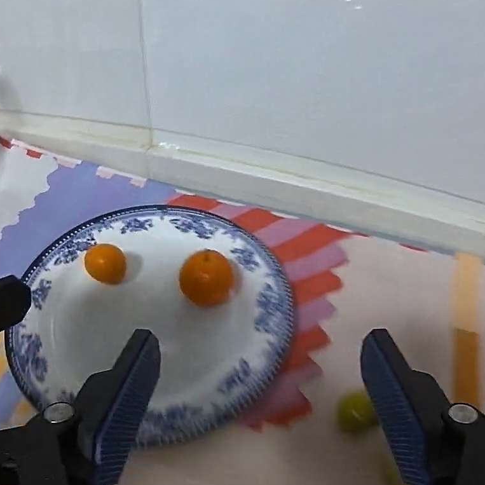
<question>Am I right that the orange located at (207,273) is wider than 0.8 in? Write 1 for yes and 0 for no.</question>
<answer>1</answer>
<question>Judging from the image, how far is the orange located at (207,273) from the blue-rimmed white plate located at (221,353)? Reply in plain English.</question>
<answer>The distance from the orange located at (207,273) to the blue-rimmed white plate located at (221,353) is 5.7 cm.</answer>
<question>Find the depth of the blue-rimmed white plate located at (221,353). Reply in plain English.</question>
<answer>The camera sees the blue-rimmed white plate located at (221,353) at a depth of 25.5 cm.</answer>
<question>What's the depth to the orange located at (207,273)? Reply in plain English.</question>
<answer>The orange located at (207,273) is at a depth of 27.3 cm.</answer>
